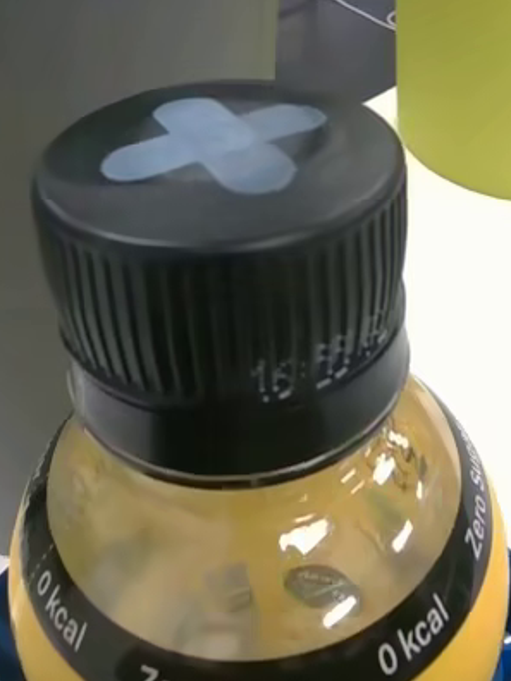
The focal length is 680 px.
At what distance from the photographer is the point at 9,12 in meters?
0.100

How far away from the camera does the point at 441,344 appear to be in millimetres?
308

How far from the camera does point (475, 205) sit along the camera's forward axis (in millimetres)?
374

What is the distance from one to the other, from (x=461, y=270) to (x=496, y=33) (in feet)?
0.372

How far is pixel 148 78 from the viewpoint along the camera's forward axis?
124 mm

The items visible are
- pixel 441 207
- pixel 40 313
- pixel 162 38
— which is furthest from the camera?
pixel 441 207

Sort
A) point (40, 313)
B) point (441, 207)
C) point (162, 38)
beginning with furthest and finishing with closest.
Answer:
point (441, 207), point (40, 313), point (162, 38)

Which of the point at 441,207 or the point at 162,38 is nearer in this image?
the point at 162,38

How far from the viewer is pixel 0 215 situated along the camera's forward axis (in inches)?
5.02

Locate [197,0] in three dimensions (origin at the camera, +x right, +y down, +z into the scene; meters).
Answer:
(-0.011, -0.063, 0.122)

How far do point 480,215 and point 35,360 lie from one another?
27.9 cm

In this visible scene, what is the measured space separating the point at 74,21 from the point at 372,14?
2286mm

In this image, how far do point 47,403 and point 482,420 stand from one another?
0.181 metres

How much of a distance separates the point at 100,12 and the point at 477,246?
0.281m

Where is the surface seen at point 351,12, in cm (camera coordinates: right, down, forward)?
(31.4, -106.9, 214.5)

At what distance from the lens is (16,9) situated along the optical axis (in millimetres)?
100

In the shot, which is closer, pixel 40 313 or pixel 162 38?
pixel 162 38

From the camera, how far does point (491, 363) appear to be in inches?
11.77

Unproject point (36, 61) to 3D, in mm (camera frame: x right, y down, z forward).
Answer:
(-35, -45, 108)

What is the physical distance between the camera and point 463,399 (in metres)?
0.287

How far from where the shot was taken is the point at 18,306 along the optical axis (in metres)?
0.148
